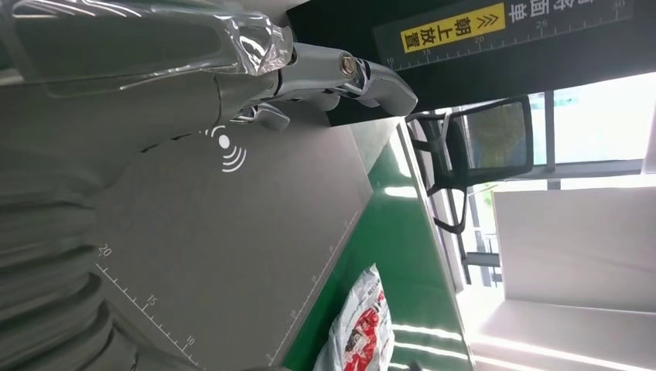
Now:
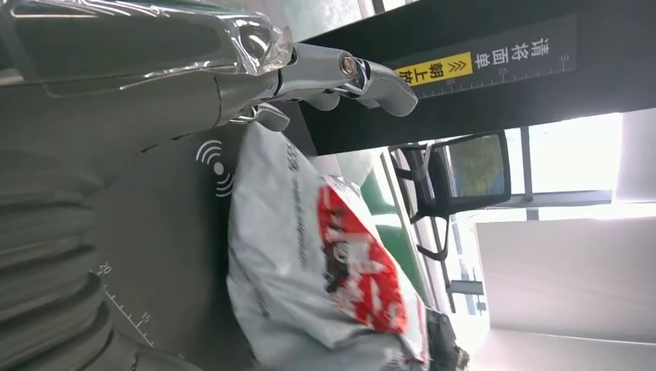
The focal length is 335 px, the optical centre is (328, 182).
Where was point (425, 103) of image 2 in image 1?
[446, 67]
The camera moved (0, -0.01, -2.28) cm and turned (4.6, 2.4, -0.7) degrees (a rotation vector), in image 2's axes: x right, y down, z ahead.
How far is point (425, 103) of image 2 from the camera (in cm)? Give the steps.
Same point in image 1: (446, 67)
Lens distortion: small
Without the rotation = (446, 67) rotated by (-4.6, -2.4, 0.7) degrees = (429, 99)
Shift in x = 429 − 425 = 4 px, too small to triangulate
Estimated depth ≈ 33.5 cm
